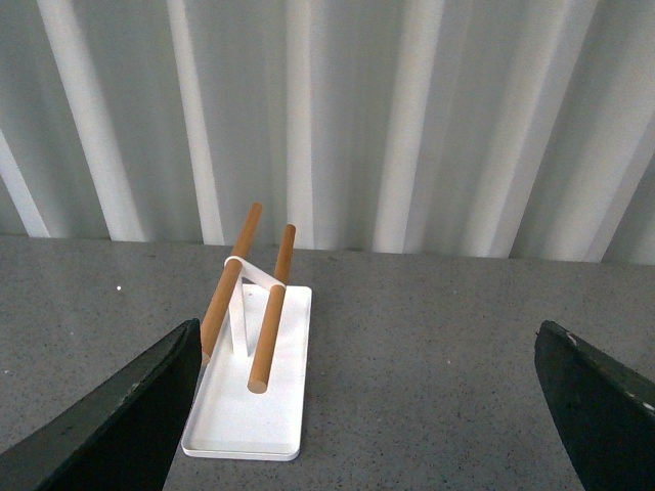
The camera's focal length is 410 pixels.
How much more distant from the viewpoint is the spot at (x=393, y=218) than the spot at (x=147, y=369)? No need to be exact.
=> 570 mm.
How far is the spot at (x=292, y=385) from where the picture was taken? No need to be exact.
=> 439 mm.
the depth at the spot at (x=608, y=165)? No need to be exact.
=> 594 mm.
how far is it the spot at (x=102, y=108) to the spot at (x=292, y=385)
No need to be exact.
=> 446 mm.
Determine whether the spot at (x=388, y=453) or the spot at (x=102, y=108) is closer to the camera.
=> The spot at (x=388, y=453).
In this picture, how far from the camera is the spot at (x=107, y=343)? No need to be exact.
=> 479 mm.
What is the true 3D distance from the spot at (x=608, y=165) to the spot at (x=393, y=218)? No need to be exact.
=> 322 mm.
